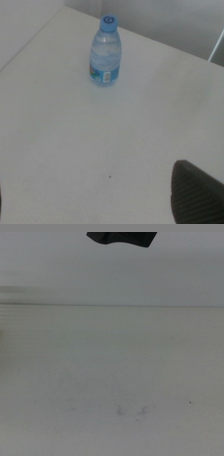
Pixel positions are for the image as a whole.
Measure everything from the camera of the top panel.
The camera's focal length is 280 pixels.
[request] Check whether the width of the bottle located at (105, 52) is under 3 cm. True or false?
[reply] false
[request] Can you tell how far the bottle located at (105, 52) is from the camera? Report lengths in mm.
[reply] approximately 535 mm
